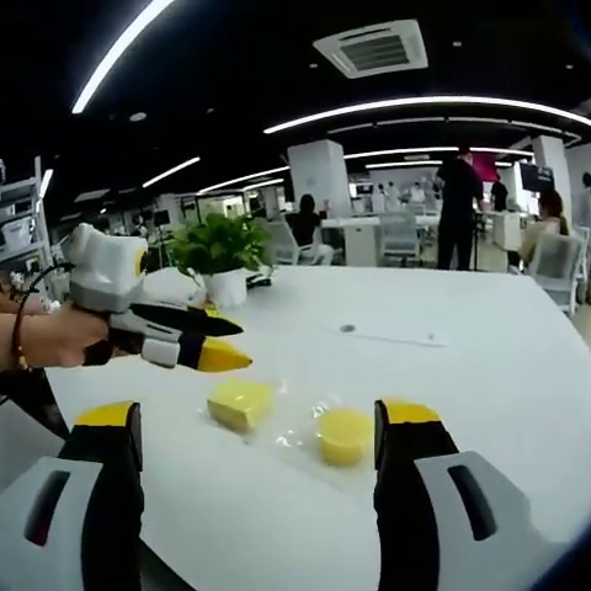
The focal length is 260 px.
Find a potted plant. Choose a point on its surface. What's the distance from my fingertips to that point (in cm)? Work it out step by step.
Where the fingertips would meet: pixel (279, 397), depth ≈ 12.8 cm
Potted plant: pixel (216, 249), depth ≈ 77.9 cm
Forward = object depth − fingertip depth = 77.9 − 12.8 = 65.1 cm
Right of the fingertips ≈ -13.9 cm
Down from the fingertips ≈ -18.3 cm
Total distance = √(forward² + right² + down²) = √(65.1² + (-13.9)² + (-18.3)²) = 69.0 cm
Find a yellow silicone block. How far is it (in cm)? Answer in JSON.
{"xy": [238, 403], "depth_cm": 37.2}
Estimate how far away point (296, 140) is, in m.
5.066
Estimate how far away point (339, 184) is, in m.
4.993
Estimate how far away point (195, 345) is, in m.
0.232
